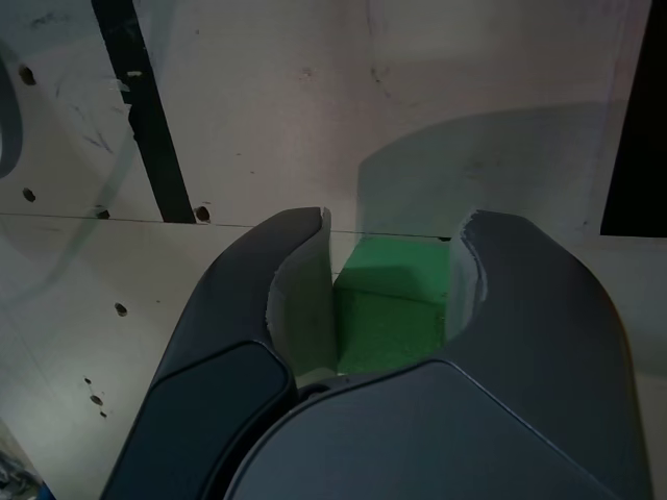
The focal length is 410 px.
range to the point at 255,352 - 72 mm
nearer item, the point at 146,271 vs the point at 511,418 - the point at 511,418
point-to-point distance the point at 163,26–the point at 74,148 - 85 mm
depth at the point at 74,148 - 200 mm
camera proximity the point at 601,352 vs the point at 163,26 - the point at 601,352
